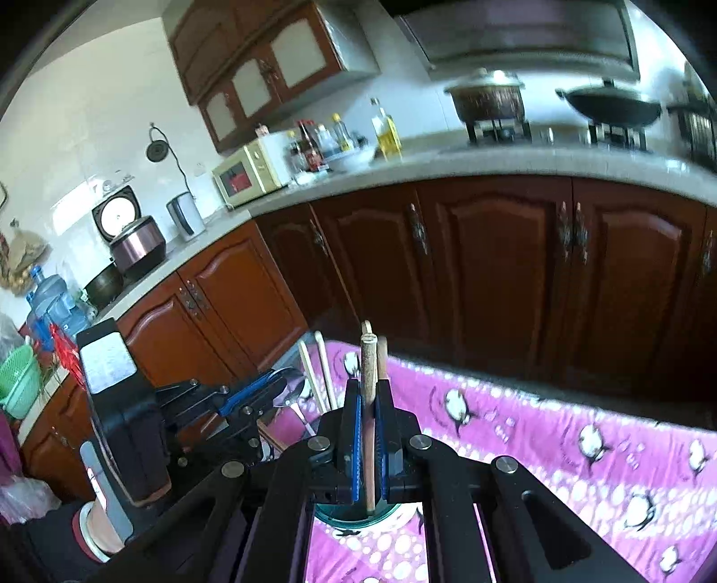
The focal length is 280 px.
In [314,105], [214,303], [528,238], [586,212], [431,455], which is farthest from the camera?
[314,105]

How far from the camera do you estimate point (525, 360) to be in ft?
2.645

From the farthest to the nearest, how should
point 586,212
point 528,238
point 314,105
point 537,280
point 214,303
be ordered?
point 314,105, point 214,303, point 537,280, point 528,238, point 586,212

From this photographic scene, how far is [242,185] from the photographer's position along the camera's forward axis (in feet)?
4.176

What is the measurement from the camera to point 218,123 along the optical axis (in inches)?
46.43

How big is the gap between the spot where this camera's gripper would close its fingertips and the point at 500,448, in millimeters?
273

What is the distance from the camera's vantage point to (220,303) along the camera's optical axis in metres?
1.077

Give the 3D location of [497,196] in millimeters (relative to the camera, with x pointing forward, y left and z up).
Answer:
(549, -321, 289)

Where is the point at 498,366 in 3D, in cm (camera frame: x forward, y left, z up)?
(89.8, -49.3, -17.0)

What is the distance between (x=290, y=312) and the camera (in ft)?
4.581

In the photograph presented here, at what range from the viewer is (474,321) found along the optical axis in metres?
0.841

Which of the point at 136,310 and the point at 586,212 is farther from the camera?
the point at 136,310

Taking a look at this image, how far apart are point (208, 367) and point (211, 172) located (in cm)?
119.7

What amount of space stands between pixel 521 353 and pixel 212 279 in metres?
1.204

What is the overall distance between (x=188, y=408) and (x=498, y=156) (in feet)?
2.190

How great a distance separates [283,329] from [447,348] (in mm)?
822

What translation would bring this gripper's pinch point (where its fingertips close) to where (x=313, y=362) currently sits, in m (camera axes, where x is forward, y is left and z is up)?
(0.389, 0.093, -0.046)

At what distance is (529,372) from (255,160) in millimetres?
1499

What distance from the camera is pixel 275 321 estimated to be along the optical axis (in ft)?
4.363

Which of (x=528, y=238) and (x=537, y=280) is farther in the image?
(x=537, y=280)

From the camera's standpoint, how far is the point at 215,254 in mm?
1017

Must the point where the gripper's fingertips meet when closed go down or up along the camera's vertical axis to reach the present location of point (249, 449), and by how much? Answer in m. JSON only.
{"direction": "down", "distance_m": 0.050}

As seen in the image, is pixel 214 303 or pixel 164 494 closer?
pixel 164 494

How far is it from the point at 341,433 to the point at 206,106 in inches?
76.16

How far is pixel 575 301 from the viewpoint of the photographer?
22.73 inches

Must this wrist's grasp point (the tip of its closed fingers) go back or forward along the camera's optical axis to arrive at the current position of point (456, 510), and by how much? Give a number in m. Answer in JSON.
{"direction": "back", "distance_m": 0.080}

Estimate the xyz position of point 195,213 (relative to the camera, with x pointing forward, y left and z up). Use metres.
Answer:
(1.070, 0.784, 0.500)
